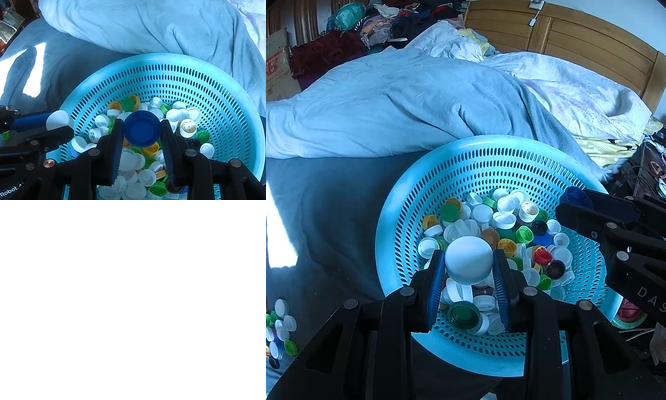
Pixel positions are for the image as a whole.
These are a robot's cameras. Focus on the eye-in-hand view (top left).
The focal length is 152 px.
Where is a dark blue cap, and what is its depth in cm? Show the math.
Pixel: (142, 128)
Opposite edges: (142, 110), (142, 148)
Size in pixels = 148 − 110 = 38 px
Real size ≈ 3.0 cm
Depth = focal length × real size / size in pixels = 152 × 3.0 / 38 = 12.0 cm
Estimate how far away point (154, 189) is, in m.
0.20
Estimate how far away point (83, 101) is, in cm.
30.0
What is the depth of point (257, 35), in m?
0.34
